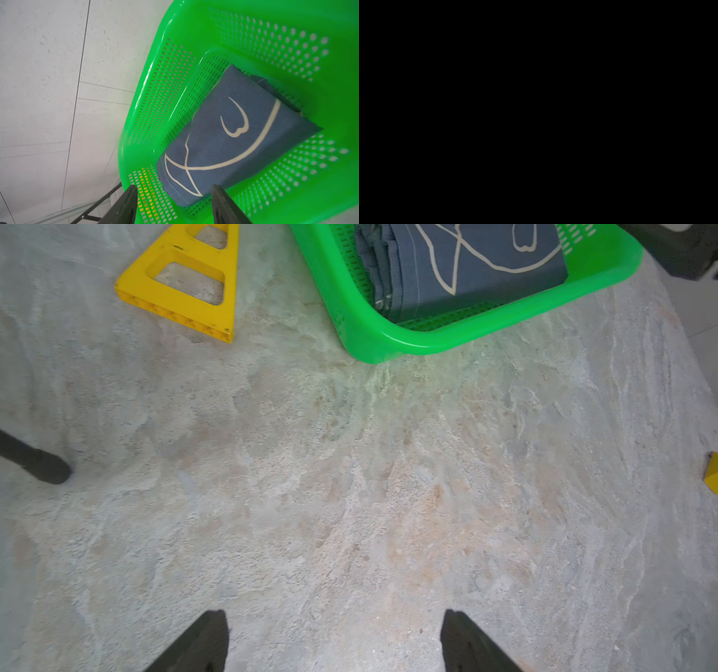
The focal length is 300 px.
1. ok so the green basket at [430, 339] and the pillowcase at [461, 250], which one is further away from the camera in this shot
pillowcase
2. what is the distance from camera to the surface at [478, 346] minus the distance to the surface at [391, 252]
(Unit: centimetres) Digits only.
9.0
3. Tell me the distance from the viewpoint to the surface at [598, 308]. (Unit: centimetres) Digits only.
45.3
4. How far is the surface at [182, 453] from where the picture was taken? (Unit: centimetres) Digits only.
23.0
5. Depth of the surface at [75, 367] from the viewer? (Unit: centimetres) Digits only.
21.5
